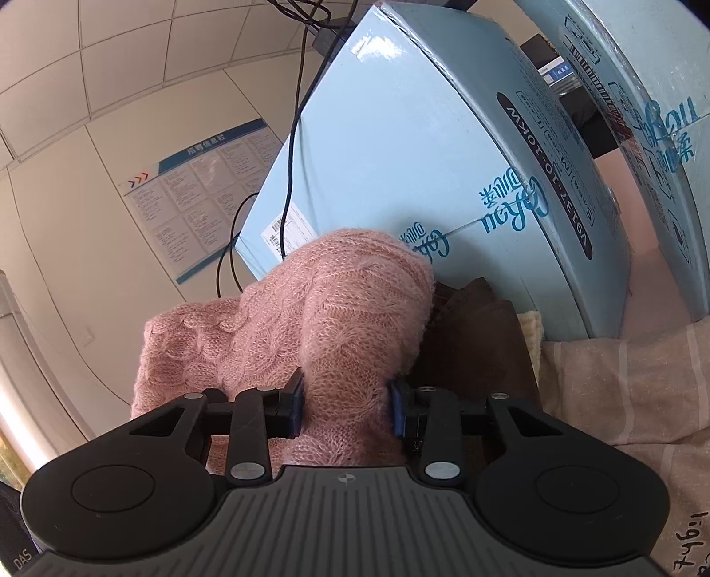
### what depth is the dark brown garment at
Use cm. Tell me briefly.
Roughly 16.5 cm.

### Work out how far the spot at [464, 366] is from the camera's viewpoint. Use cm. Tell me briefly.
16.0 cm or so.

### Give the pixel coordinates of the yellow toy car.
No yellow toy car in view, so I can't say.

